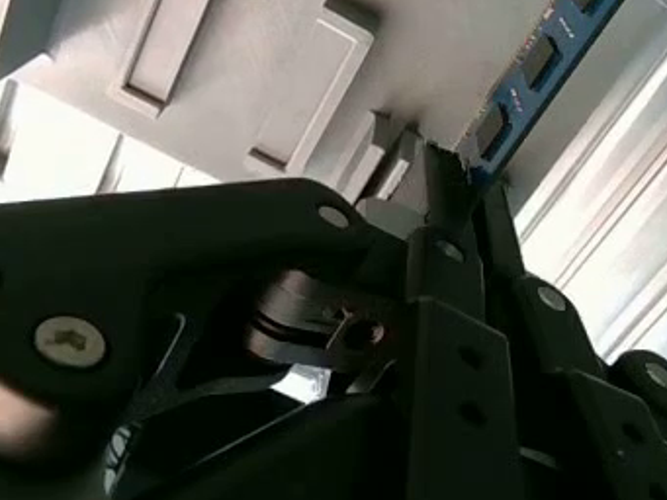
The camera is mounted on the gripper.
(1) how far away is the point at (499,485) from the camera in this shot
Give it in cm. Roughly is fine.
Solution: 8 cm
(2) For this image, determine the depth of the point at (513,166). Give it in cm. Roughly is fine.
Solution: 26 cm
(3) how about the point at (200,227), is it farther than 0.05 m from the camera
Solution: yes
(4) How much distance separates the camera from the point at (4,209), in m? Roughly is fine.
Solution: 0.09 m
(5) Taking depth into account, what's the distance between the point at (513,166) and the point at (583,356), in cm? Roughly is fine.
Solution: 15 cm
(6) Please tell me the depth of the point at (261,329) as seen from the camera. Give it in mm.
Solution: 114 mm
